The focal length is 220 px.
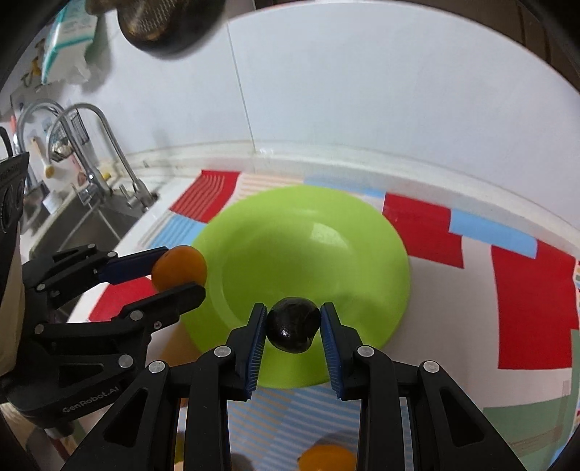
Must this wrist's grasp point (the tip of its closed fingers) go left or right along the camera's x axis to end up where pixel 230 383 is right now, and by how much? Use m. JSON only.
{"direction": "left", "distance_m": 0.024}

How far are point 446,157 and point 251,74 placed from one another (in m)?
0.248

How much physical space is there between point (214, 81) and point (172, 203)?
0.207 meters

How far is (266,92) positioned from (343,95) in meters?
0.094

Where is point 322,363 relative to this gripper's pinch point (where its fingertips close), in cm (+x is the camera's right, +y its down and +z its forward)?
(1.9, 4.5, 1.4)

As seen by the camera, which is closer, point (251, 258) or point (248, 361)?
point (248, 361)

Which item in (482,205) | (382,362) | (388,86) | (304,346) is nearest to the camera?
(382,362)

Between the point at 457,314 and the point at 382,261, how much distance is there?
0.302 ft

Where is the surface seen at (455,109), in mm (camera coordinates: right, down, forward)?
(165, -142, 148)

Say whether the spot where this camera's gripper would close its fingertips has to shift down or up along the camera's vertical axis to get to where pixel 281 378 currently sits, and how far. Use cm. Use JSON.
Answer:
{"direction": "down", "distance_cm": 5.4}

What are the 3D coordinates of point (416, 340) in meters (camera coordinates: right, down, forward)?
(0.103, 0.076, 0.154)

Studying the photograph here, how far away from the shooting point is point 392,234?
0.203 m

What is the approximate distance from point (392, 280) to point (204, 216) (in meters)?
0.244

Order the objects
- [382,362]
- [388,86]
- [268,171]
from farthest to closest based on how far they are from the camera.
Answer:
[268,171], [388,86], [382,362]

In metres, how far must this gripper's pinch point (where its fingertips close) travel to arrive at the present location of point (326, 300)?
0.063

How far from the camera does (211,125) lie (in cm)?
28.7

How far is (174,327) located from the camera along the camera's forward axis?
18.8cm

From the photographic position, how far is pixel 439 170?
20.9 centimetres

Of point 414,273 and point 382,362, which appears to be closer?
point 382,362

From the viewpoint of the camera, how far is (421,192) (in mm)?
227

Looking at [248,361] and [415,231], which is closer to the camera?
[248,361]

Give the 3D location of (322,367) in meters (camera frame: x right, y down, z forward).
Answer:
(0.020, 0.083, 0.141)

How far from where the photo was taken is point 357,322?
0.533 feet

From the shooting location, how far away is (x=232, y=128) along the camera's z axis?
283mm

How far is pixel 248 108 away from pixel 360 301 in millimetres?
266

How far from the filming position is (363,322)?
0.529 ft

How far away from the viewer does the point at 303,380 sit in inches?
5.29
